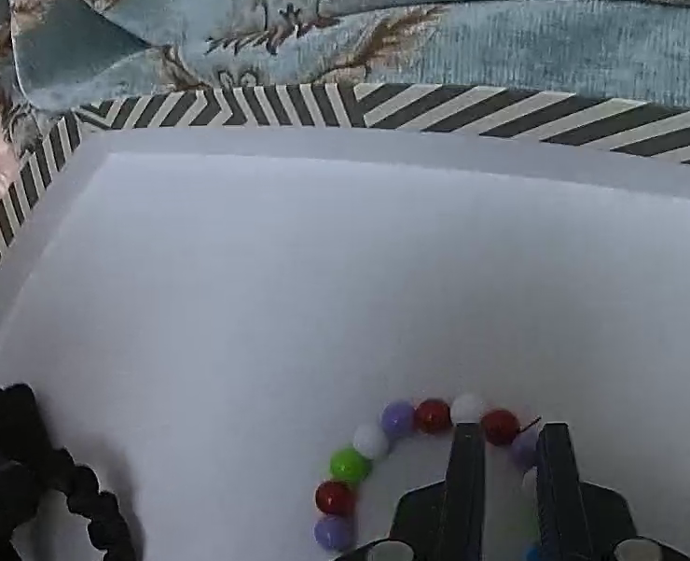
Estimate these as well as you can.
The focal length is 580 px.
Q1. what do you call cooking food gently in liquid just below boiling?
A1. Simmering

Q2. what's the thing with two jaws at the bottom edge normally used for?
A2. It's a gripper, used for grasping and picking up objects.

Q3. From where the camera is, is the surface at column 407, row 168 the more distant one compared to the surface at column 584, row 427? (Y/N)
A3. Y.

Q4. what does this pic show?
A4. A black gripper reaches over a loop of colourful beads in a white tray-like container, with a black beaded item at the left.

Q5. Tell me if the surface at column 58, row 46 is nearer to the camera than 200 millimetres. (Y/N)
A5. N.

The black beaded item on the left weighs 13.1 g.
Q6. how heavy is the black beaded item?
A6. The black beaded item weighs 13.1 g.

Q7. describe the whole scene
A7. A white tray-like surface with a black and cream striped rim sits by blue patterned fabric. A loop of red, white, purple, green and blue beads is near the bottom, partly hidden by a black two-jaw gripper. A black beaded item is at the lower left.

Q8. Estimate the distance between the camera and the box at pixel column 588, row 121. No need to be exact. Spell it out.
A8. One hundred forty-nine millimetres.

